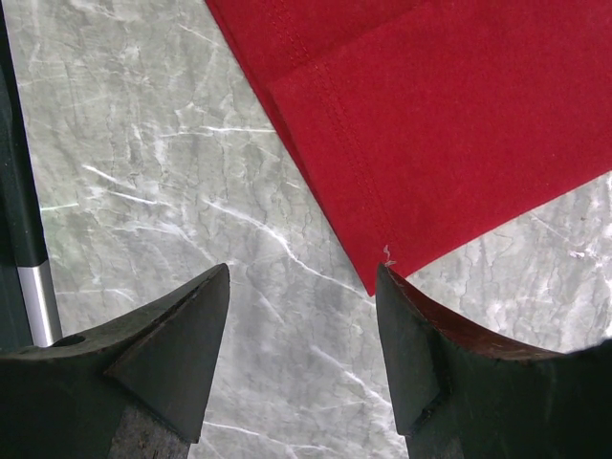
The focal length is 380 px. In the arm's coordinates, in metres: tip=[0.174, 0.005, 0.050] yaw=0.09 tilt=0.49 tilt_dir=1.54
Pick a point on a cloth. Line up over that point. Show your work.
Cloth: pixel (432, 120)
Spot straight below the gripper: (298, 231)
Error right in the picture ~ 0.061 m
Error up in the picture ~ 0.055 m
Picture right, in the arm's axes = (cos(yaw), sin(yaw)) = (cos(0.09), sin(0.09)) = (0.996, 0.090)
Picture up, in the arm's axes = (-sin(yaw), cos(yaw)) = (-0.090, 0.996)
Move = error right * picture right + error up * picture up = 0.061 * (0.996, 0.090) + 0.055 * (-0.090, 0.996) = (0.056, 0.060) m
Goal = tip + move = (0.174, 0.005) + (0.056, 0.060) = (0.230, 0.065) m
Distance to move = sqrt(0.056**2 + 0.060**2) = 0.082 m
Already lined up (within 0.02 m)? 0.082 >= 0.02, so no
